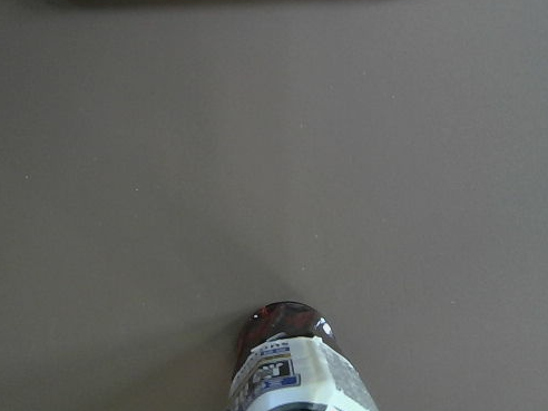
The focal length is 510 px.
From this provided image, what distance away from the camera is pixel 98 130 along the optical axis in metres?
0.355

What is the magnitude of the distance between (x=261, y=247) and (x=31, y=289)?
0.528 ft

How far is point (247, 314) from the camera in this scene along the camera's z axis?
35.6 cm

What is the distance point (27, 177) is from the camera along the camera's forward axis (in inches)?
13.93

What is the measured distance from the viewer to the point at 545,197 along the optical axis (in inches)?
14.26

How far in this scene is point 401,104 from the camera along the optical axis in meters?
0.361

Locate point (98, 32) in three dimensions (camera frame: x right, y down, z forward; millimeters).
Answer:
(-124, -122, 356)

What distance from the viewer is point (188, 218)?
356mm

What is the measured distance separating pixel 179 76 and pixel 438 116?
0.601 ft

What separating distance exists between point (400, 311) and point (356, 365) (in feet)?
0.156

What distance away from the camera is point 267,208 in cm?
35.8

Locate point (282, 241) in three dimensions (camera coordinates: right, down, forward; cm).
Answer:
(0.6, 2.5, 35.8)

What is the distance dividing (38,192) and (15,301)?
3.02 inches

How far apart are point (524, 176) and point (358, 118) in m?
0.121

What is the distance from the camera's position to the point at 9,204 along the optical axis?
353 millimetres

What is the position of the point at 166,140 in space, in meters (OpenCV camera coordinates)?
(-0.075, -0.045, 0.356)

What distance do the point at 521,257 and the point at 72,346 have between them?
31.4 centimetres

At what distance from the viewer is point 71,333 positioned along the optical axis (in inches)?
13.93
